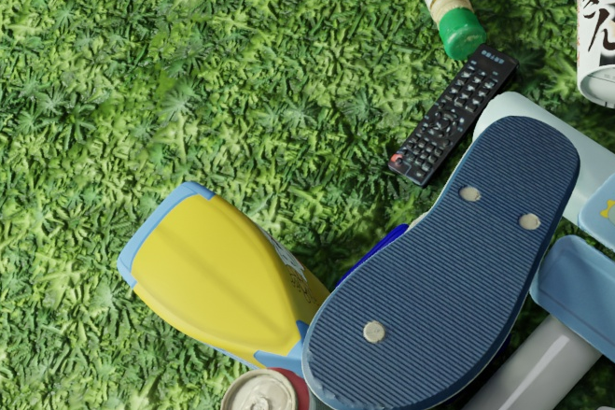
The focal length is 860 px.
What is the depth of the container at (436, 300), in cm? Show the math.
Edges: (338, 409), (522, 227)
Physical span ≈ 21.1 cm
Span in the image = sqrt((522 - 338)^2 + (409 - 227)^2) = 259 px
Depth = focal length * physical span / span in the image = 860 * 21.1 / 259 = 70.1 cm
